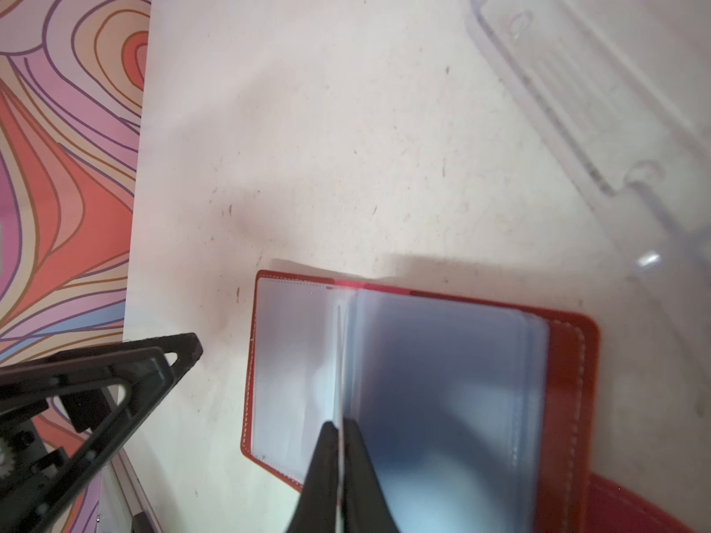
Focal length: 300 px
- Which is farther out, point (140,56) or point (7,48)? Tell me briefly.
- It's point (140,56).
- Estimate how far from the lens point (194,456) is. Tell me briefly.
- It's roughly 24.2 cm from the lens.
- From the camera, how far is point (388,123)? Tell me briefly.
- 13.5 cm or so.
